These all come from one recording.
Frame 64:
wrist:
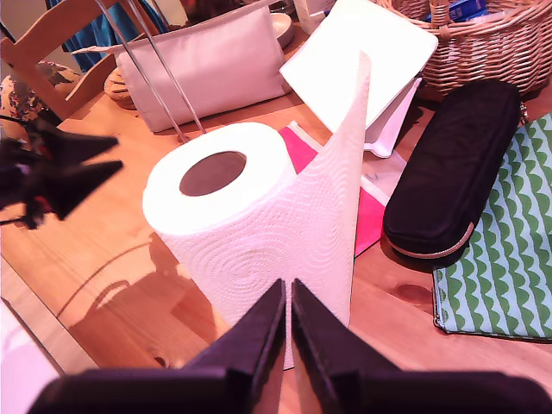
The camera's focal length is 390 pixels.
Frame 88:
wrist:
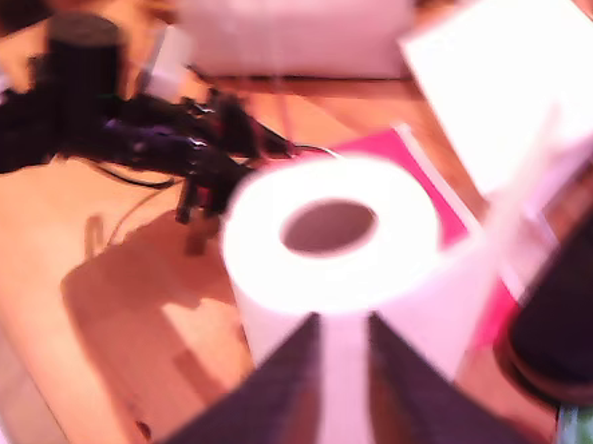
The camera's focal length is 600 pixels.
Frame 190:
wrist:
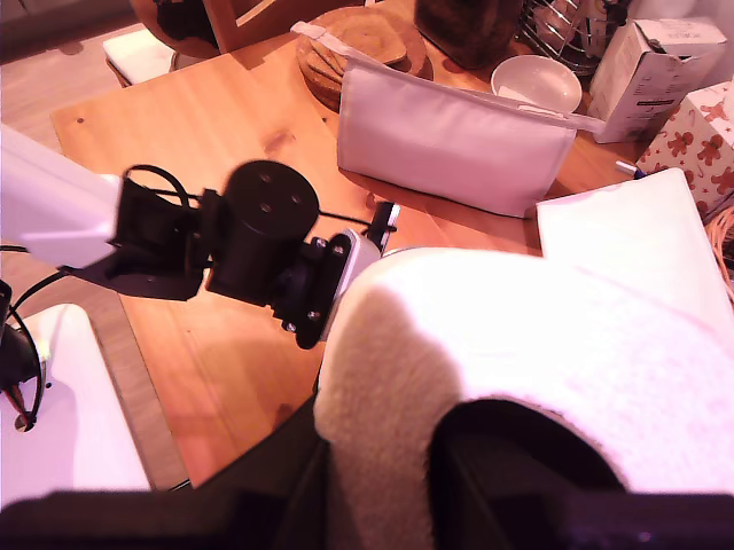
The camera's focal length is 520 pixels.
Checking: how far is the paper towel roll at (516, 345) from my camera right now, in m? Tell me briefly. Estimated at 0.089 m.
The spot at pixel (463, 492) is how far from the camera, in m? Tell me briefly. I'd say 0.085 m.
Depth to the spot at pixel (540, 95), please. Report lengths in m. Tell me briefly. It's roughly 0.742 m from the lens.
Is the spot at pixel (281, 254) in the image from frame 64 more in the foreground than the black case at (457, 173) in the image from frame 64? yep
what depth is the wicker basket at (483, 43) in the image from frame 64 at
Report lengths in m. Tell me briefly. Somewhere near 0.431 m.
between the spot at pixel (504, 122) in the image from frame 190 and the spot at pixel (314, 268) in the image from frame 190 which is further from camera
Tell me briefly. I think the spot at pixel (504, 122) in the image from frame 190.
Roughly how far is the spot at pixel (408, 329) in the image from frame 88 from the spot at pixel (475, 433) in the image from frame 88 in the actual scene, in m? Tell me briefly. Straight line: 0.181 m.
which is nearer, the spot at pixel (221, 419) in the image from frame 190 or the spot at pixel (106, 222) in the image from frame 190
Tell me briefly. Pretty sure it's the spot at pixel (106, 222) in the image from frame 190.
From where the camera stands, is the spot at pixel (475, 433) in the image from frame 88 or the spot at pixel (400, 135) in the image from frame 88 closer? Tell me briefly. The spot at pixel (475, 433) in the image from frame 88 is the nearer one.
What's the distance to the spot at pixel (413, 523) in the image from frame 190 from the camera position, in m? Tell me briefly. I'd estimate 0.090 m.
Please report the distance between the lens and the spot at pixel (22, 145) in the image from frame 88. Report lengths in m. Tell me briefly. 0.462 m, roughly.
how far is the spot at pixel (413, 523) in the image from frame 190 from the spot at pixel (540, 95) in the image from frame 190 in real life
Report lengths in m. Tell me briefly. About 0.754 m.
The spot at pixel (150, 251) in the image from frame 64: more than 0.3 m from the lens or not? yep
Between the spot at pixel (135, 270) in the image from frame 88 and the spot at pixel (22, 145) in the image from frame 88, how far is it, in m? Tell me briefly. roughly 0.142 m
